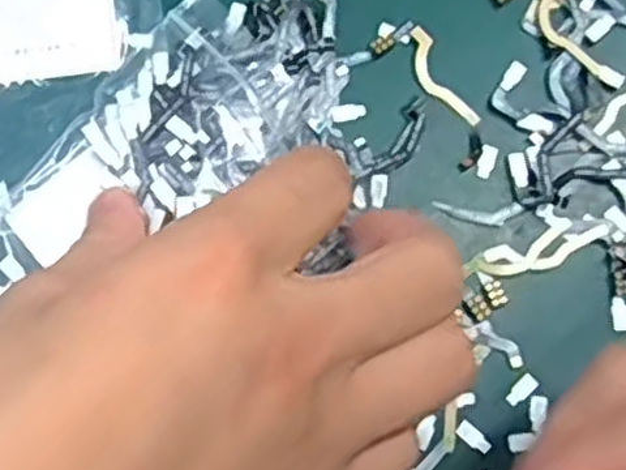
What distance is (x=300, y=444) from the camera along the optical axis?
0.201 m

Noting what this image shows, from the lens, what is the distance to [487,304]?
0.280 metres

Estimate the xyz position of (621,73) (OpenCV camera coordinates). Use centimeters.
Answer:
(9.9, -5.2, 29.9)

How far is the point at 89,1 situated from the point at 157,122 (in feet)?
0.175

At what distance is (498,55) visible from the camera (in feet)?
0.977

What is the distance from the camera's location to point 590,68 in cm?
29.8

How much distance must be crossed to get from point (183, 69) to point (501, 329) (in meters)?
0.127

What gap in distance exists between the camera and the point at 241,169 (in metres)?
0.269

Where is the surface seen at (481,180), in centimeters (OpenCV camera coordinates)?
(5.3, -1.7, 29.0)

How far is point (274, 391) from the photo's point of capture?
19.5 cm

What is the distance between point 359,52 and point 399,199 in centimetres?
5.2

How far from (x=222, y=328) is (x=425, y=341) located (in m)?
0.055

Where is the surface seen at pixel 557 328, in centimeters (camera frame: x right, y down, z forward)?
(7.4, 2.9, 28.0)

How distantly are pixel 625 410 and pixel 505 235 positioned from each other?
99mm

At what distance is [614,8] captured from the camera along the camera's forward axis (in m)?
0.305

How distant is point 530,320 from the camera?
0.280 meters

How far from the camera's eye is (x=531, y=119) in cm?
29.3

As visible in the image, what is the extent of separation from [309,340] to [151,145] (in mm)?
101
